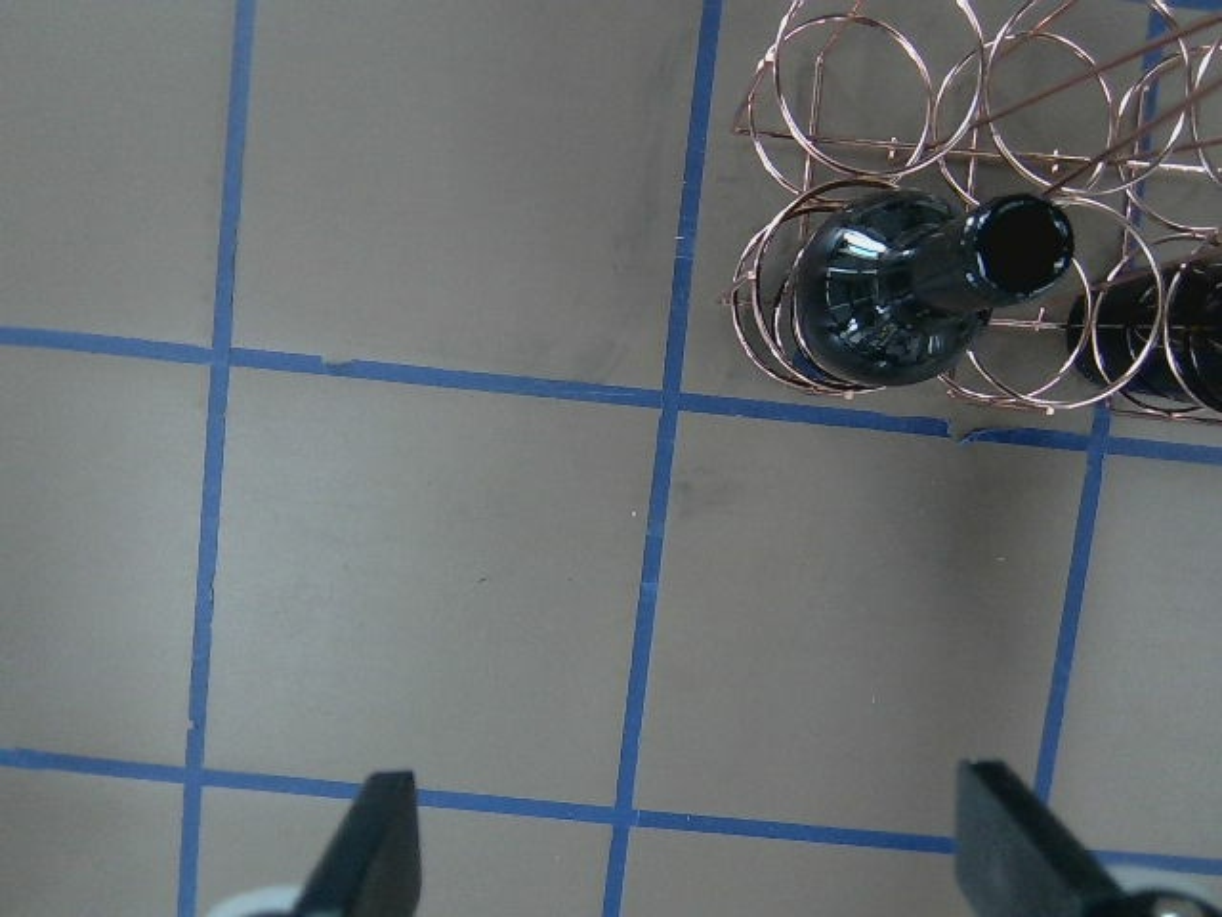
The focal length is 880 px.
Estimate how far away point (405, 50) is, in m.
0.462
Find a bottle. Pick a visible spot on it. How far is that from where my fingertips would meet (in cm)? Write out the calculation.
Where the fingertips would meet: at (682, 784), depth ≈ 16.0 cm
Bottle: at (902, 276), depth ≈ 27.9 cm
Ahead = object depth - fingertip depth = 27.9 - 16.0 = 11.9 cm
Right of the fingertips ≈ 7.8 cm
Down from the fingertips ≈ -11.6 cm
Distance = sqrt(ahead^2 + right^2 + down^2) = sqrt(11.9^2 + 7.8^2 + (-11.6)^2) = 18.4 cm
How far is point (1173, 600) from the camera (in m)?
0.496
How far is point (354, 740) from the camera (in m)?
0.500
